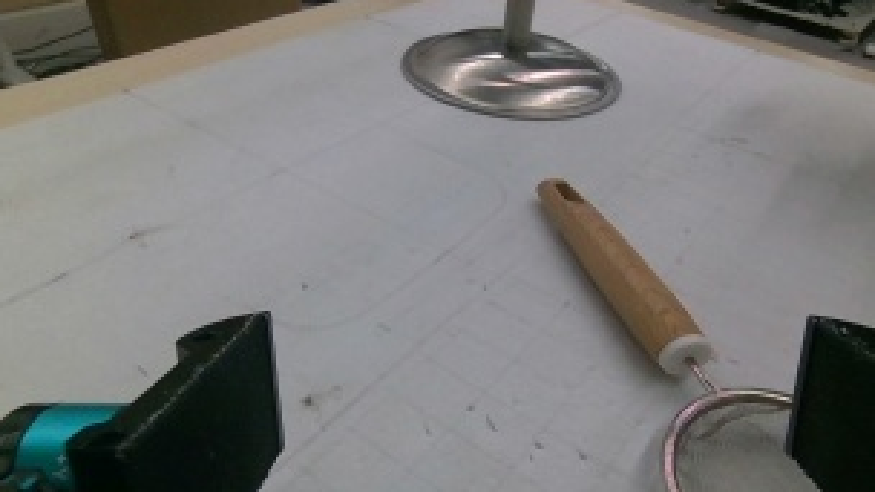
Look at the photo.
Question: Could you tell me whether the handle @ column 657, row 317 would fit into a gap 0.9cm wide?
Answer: No.

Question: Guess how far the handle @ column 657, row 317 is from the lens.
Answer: 22.1cm.

